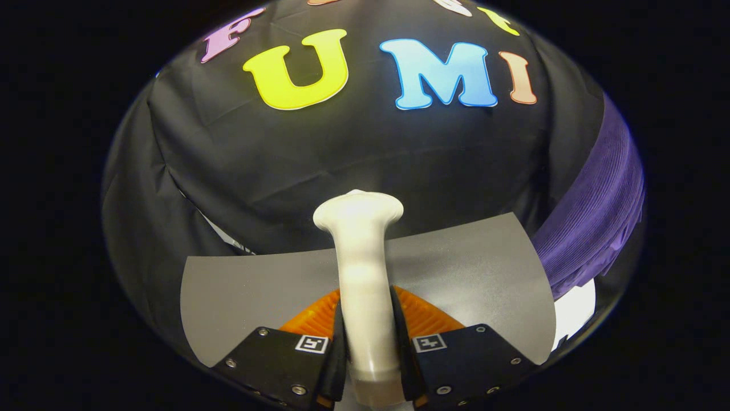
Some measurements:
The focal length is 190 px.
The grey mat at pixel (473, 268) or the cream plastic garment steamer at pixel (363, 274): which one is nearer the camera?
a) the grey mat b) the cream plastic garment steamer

b) the cream plastic garment steamer

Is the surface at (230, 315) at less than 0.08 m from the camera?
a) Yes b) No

b) No

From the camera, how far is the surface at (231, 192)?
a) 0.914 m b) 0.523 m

b) 0.523 m

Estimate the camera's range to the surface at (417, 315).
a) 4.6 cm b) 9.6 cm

b) 9.6 cm

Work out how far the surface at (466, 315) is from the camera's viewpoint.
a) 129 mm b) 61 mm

a) 129 mm

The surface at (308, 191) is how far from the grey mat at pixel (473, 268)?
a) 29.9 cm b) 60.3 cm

b) 60.3 cm

